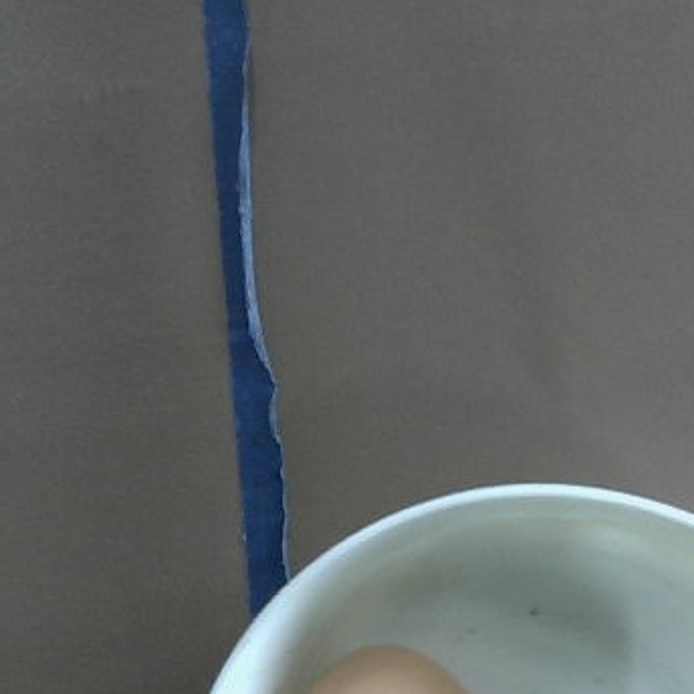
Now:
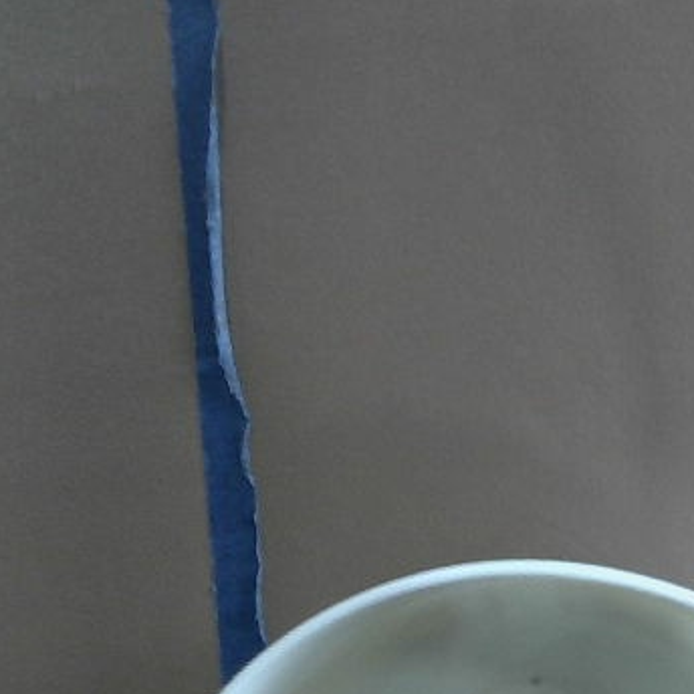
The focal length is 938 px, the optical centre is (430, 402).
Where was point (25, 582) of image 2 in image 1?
[70, 535]
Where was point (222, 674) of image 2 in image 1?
[250, 614]
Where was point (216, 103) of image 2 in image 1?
[247, 103]
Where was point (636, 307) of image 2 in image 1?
[620, 282]
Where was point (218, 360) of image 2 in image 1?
[249, 331]
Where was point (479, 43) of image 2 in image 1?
[481, 51]
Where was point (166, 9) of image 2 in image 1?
[201, 19]
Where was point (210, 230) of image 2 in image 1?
[241, 216]
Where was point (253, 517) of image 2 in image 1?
[279, 473]
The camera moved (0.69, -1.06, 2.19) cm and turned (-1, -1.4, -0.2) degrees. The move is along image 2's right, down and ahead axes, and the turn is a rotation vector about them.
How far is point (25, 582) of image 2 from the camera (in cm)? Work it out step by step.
Match in image 1: (70, 535)
Lens distortion: small
Without the rotation = (70, 535) rotated by (1, 1.4, 0.2) degrees = (96, 516)
Disparity in x = 96 - 25 = 71 px
Pixels from centre = 96 - 430 = -334 px
Depth = (focal length * move right - pixels from centre * move ahead) / disparity = (938 * 0.69 - (-334) * 2.19) / 71 = (647.22 - (-731.46)) / 71 = 1378.68 / 71 = 19.4 cm
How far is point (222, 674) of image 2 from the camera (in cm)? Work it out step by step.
Match in image 1: (250, 614)
Lens distortion: small
Without the rotation = (250, 614) rotated by (1, 1.4, 0.2) degrees = (274, 595)
Disparity in y = 595 - 674 = -79 px
Pixels from centre = 595 - 402 = 193 px
Depth = (focal length * move down - pixels from centre * move ahead) / disparity = (938 * (-1.06) - 193 * 2.19) / (-79) = (-994.28 - 422.67) / (-79) = -1416.95 / (-79) = 17.9 cm
